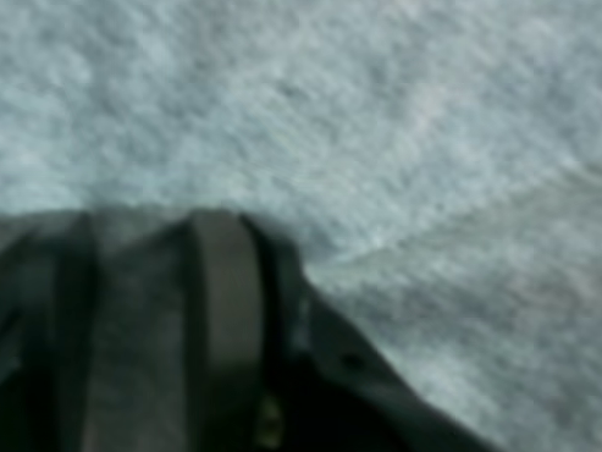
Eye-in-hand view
Query: What's the depth to point (546, 385)?
Result: about 0.122 metres
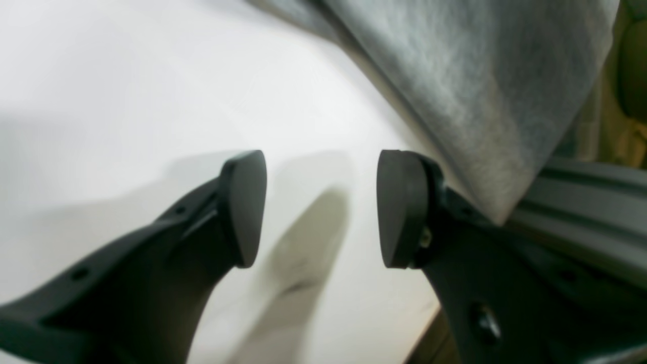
Query: What's the depth to point (85, 52)?
Result: about 0.088 metres
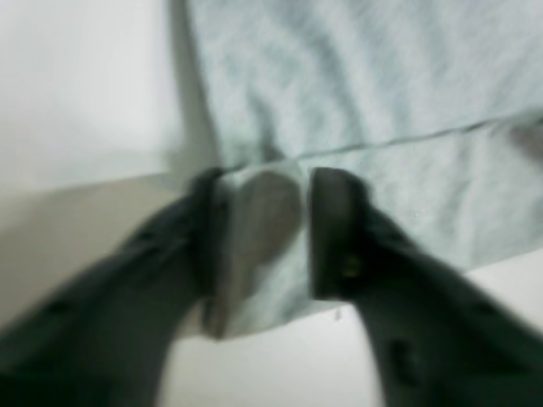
Query: What's the depth to point (59, 267)?
Result: about 0.102 metres
